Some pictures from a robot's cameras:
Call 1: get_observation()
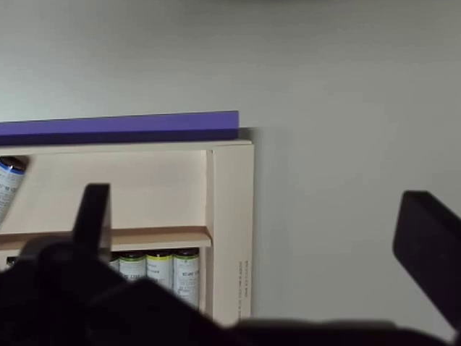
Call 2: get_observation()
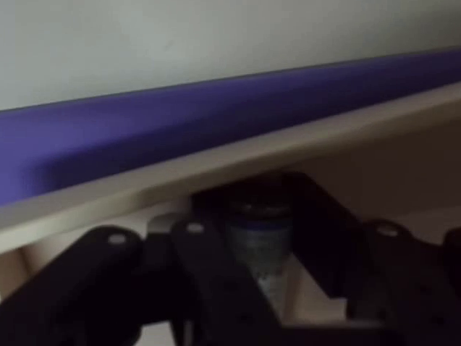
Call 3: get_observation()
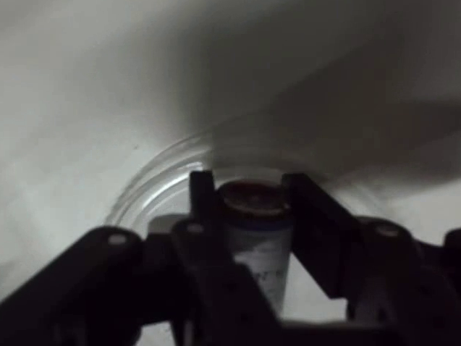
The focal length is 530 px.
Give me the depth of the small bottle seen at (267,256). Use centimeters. Roughly 15cm
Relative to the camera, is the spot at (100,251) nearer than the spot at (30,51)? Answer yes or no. Yes
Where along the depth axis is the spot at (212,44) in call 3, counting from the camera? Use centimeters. Roughly 18cm
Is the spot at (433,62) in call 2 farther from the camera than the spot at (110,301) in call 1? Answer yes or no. Yes
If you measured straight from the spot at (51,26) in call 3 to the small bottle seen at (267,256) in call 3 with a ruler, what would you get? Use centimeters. Roughly 11cm
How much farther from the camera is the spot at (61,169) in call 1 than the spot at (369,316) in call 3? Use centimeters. 34cm
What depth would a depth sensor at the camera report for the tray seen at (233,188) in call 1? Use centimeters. Roughly 47cm
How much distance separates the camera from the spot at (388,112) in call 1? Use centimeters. Roughly 52cm
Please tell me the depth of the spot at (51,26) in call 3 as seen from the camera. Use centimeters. Roughly 18cm
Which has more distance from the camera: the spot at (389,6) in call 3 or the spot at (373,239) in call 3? The spot at (389,6) in call 3
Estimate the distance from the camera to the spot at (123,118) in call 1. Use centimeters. Roughly 46cm
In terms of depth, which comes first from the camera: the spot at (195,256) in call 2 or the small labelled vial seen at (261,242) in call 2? The spot at (195,256) in call 2
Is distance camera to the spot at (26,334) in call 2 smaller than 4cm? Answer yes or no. No
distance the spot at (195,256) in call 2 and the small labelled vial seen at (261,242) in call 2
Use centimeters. Roughly 4cm
